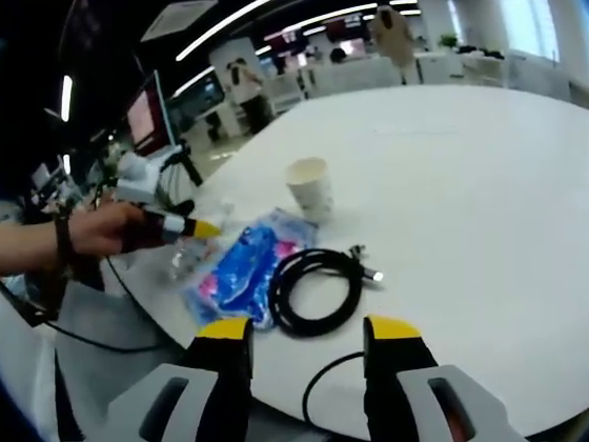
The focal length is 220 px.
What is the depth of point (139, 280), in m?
0.39
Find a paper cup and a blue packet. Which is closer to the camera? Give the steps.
Paper cup: pixel (307, 180), depth ≈ 28.4 cm
Blue packet: pixel (228, 287), depth ≈ 25.6 cm
Compare the depths: 25.6 < 28.4
Answer: blue packet
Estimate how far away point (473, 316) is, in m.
0.15
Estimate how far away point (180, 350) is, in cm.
23.7
